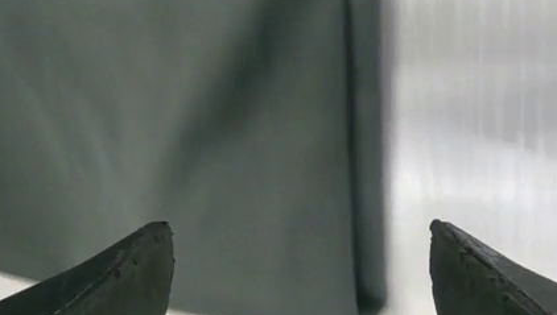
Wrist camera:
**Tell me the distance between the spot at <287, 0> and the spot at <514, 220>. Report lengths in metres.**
0.104

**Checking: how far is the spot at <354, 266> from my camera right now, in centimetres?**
21.6

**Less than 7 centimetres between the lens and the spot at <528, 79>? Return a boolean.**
false

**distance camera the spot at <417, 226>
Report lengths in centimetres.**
20.1

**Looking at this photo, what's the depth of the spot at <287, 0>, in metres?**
0.186

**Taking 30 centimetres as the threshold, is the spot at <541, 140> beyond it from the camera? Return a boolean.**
false

